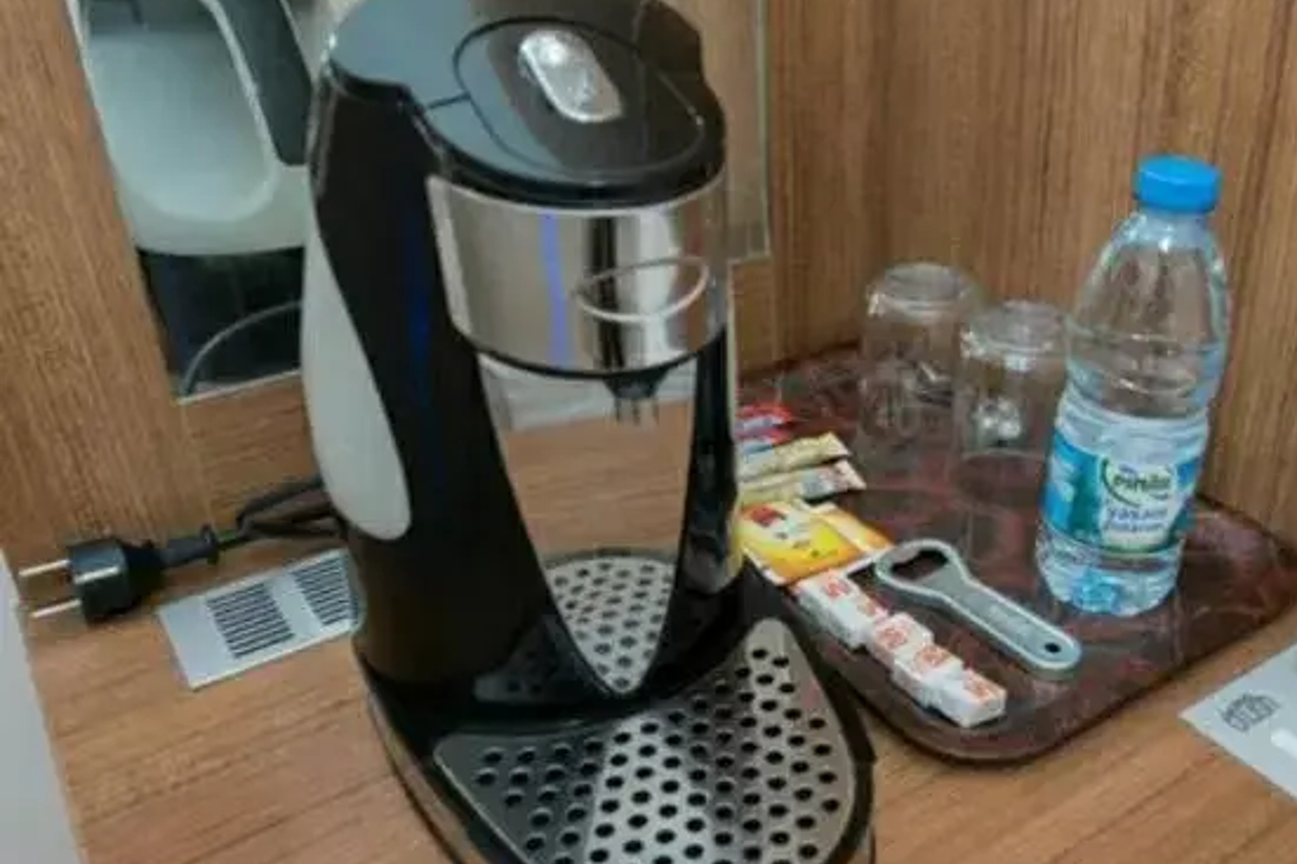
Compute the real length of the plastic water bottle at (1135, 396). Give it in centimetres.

Roughly 19 centimetres.

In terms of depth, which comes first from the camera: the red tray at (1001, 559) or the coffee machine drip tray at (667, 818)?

Should be the coffee machine drip tray.

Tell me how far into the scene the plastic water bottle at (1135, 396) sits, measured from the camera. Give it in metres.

Looks like 0.72 metres.

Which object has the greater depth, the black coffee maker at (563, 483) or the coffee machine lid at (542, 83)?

I'd go with the black coffee maker.

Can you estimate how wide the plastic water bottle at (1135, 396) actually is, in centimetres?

Close to 6 centimetres.

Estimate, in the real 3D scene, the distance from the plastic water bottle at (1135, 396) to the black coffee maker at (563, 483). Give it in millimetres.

About 262 millimetres.

